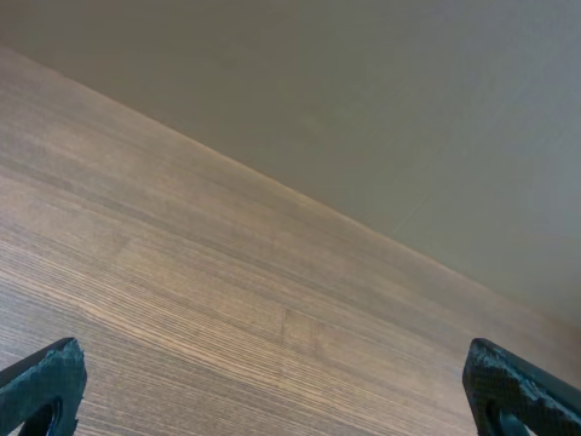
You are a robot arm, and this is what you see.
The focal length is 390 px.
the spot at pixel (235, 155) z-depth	61 cm
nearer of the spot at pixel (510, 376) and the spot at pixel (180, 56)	the spot at pixel (510, 376)
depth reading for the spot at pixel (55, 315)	26 cm
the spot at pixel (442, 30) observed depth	50 cm
